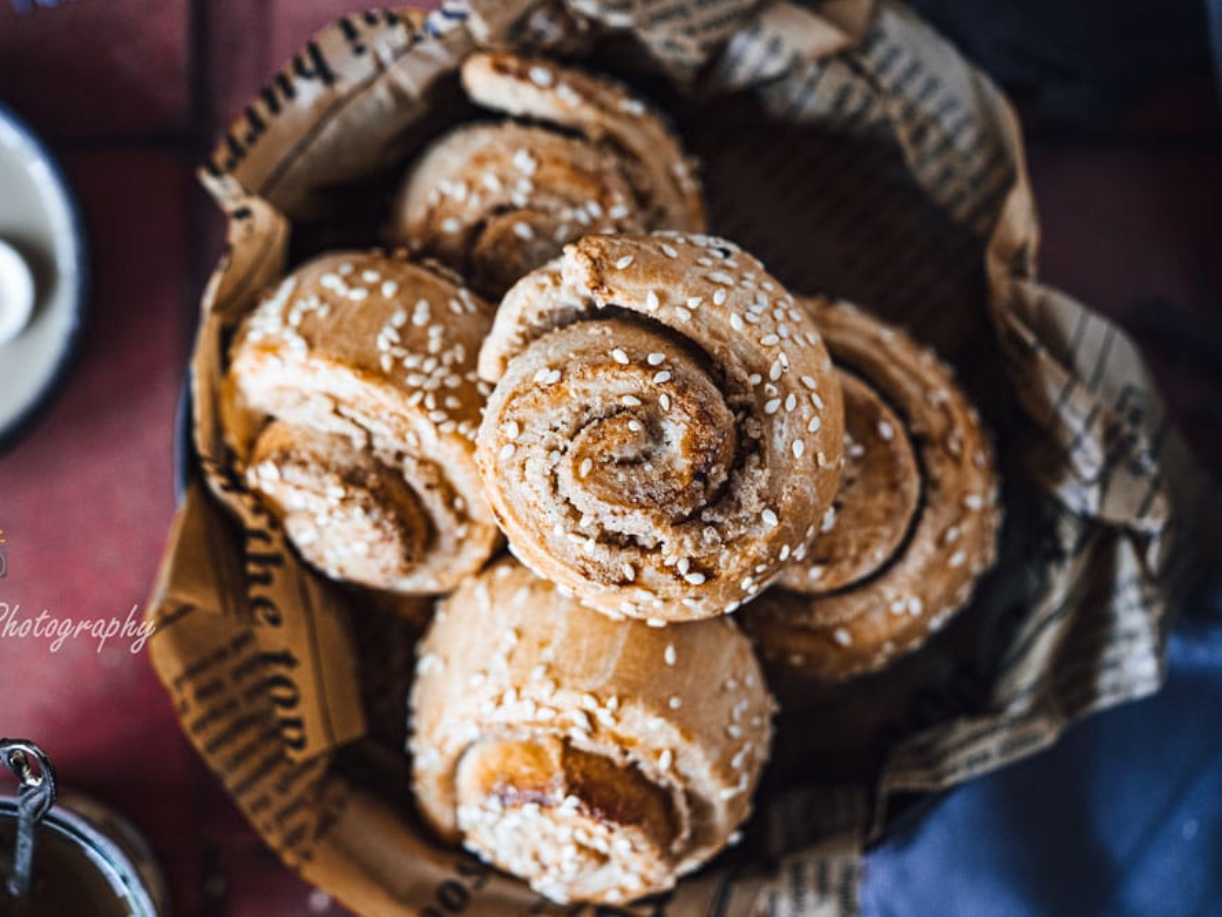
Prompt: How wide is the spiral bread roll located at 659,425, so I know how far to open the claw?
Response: 6.9 centimetres.

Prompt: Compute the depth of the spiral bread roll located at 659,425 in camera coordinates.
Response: 32.1 centimetres.

